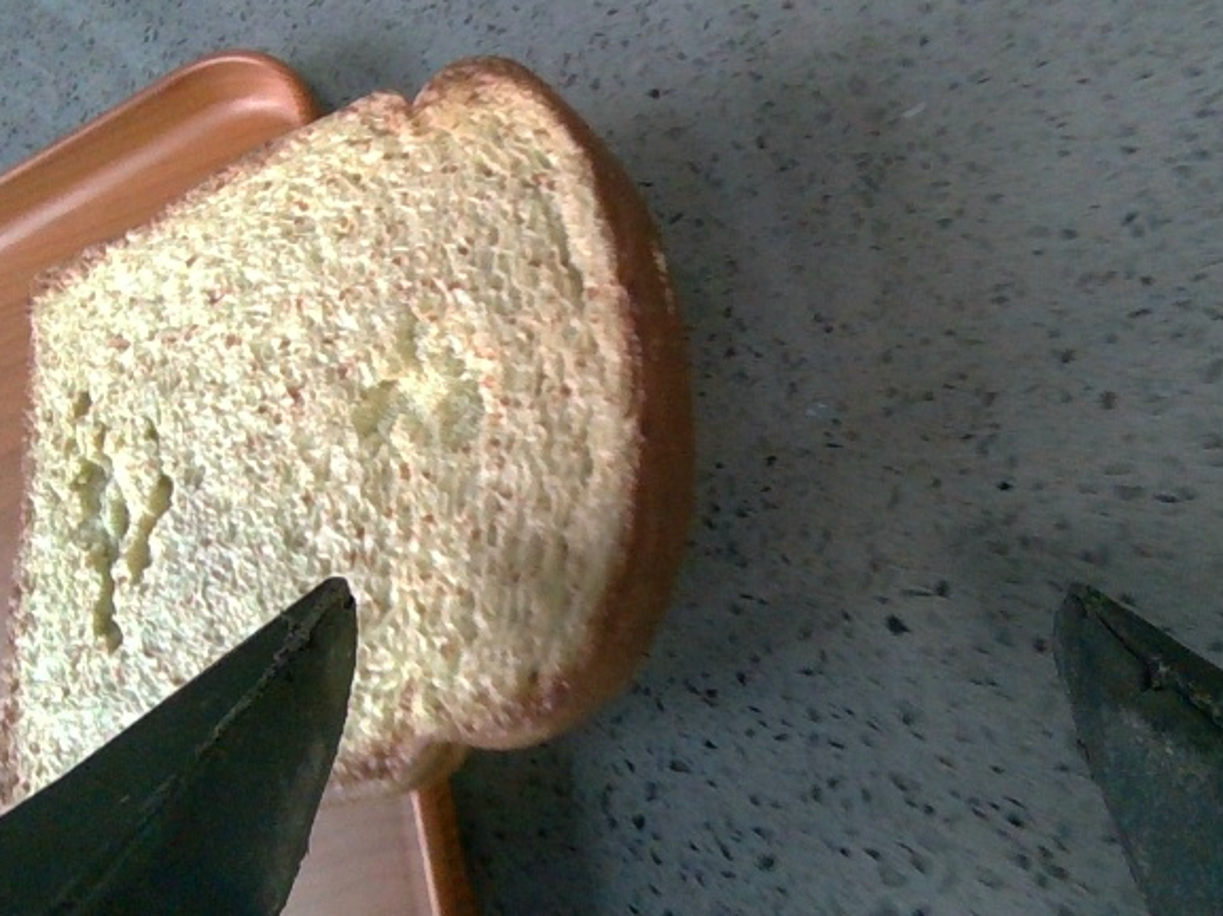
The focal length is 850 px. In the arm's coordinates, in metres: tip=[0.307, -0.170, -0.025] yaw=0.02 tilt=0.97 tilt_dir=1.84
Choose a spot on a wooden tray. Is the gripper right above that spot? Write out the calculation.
Wooden tray: pixel (384, 857)
Spot straight below the gripper: (763, 651)
Gap right in the image ≈ -0.068 m
Gap up in the image ≈ -0.033 m
Image right, in the arm's axes = (cos(yaw), sin(yaw)) = (cos(0.02), sin(0.02)) = (1.000, 0.020)
Image up, in the arm's axes = (-sin(yaw), cos(yaw)) = (-0.020, 1.000)
Move = gap right × image right + gap up × image up = -0.068 × (1.000, 0.020) + (-0.033) × (-0.020, 1.000) = (-0.067, -0.034) m
Goal = tip + move = (0.307, -0.170) + (-0.067, -0.034) = (0.240, -0.204) m
Distance to move = √((-0.067)² + (-0.034)²) = 0.075 m
Lined up (within 0.02 m)? 0.075 ≥ 0.02, so no
